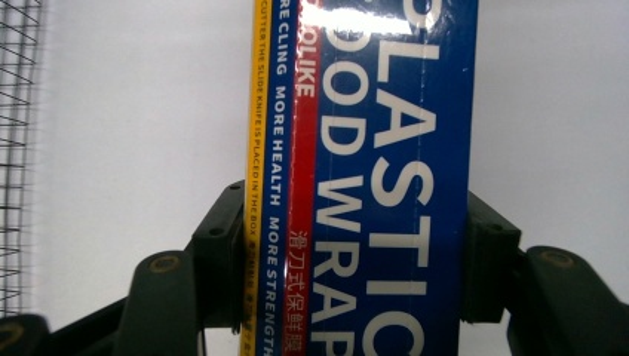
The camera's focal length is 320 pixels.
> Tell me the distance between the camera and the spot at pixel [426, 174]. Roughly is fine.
64 mm
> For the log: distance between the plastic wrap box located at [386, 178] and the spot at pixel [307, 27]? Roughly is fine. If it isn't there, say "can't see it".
33 mm
